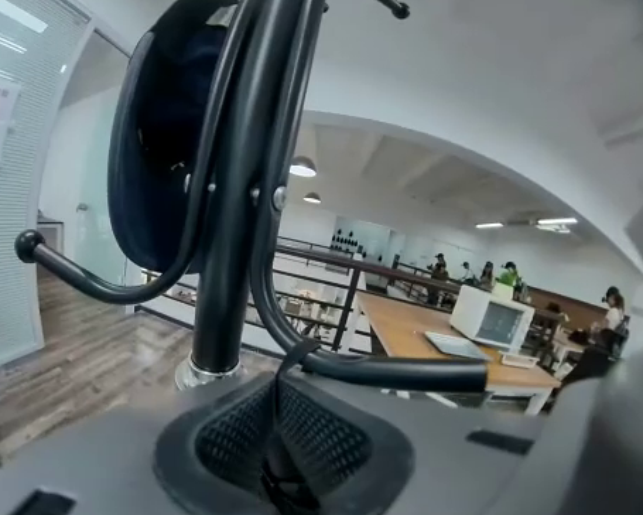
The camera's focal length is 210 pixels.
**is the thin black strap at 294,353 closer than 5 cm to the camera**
No

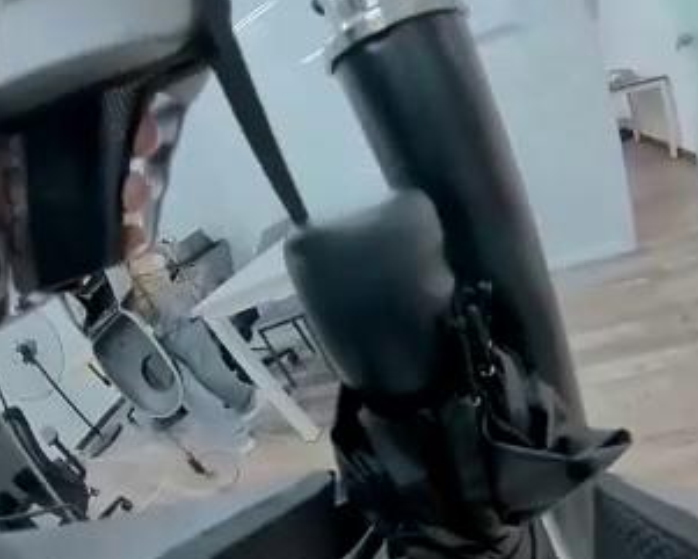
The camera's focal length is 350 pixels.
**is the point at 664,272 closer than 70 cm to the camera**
No

